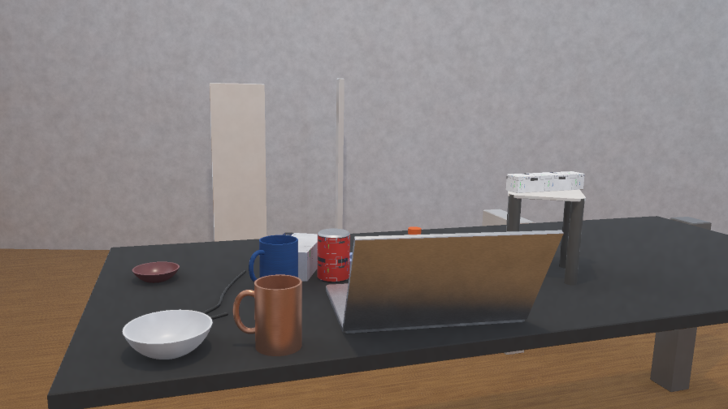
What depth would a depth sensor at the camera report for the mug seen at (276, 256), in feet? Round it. 4 feet
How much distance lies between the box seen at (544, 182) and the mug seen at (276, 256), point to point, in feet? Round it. 2 feet
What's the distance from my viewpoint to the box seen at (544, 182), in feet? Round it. 4 feet
